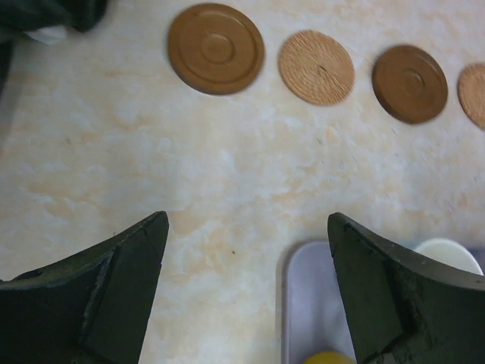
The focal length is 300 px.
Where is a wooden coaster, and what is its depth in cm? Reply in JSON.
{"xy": [216, 47], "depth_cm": 33.0}
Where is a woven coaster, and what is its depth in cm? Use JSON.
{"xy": [472, 77], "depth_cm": 41.4}
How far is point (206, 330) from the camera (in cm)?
27.8
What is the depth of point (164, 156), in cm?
30.0
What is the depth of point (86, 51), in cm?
30.2
